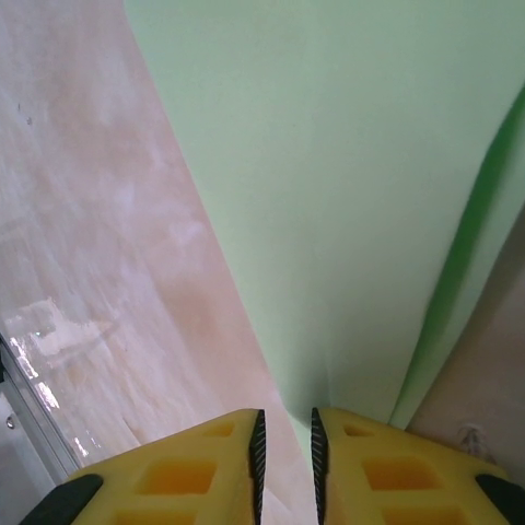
TCP lateral offset to the green sheet near [335, 123] = 0.7 centimeters to the right
the green sheet near [335, 123] approach depth from fingertips = 0.8 centimeters
up-down alignment to the green sheet near [335, 123], tool frame = 6.3 centimeters up
